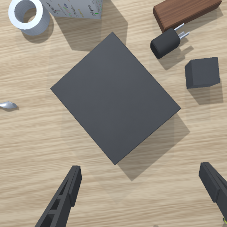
Please tell me the depth of the box seen at (115, 98) as seen from the camera.
(A) 20.9 cm
(B) 11.1 cm
(C) 39.5 cm
(D) 74.6 cm
(A) 20.9 cm
Please tell me the depth of the block seen at (202, 72) as seen from the camera.
(A) 116.9 cm
(B) 36.6 cm
(C) 65.4 cm
(D) 20.5 cm
(D) 20.5 cm
Say the depth of the plug seen at (167, 42).
(A) 37.8 cm
(B) 21.6 cm
(B) 21.6 cm
Give me the depth of pixel (69, 27).
(A) 45.2 cm
(B) 26.1 cm
(B) 26.1 cm
What's the camera's distance to pixel (65, 85)?
(A) 7.9 cm
(B) 13.1 cm
(C) 36.2 cm
(D) 21.8 cm
(D) 21.8 cm
